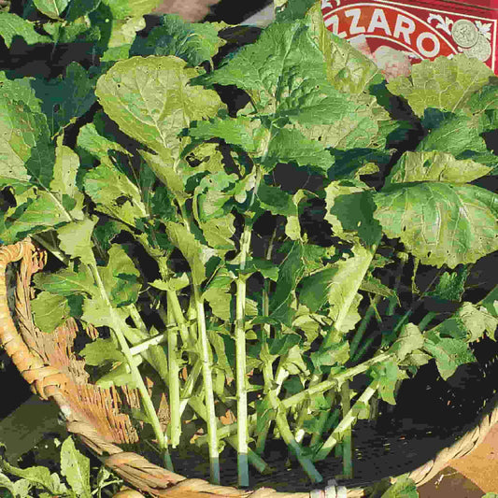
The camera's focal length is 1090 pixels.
the leafy green located at (x=442, y=83) distance from viewpoint = 95.7 cm
d(the pale green stem located at (x=241, y=365), the leafy green located at (x=442, y=83)) = 30.2 cm
estimated depth of the broad green leaf located at (x=285, y=78) = 88.0 cm
the pale green stem located at (x=241, y=365) depth (from camera) = 92.1 cm
depth reading for the point at (x=35, y=207) = 89.8 cm
the point at (x=195, y=246)-the point at (x=416, y=52) closer to camera = The point at (x=195, y=246)
viewer distance to the point at (x=112, y=151) = 91.6 cm
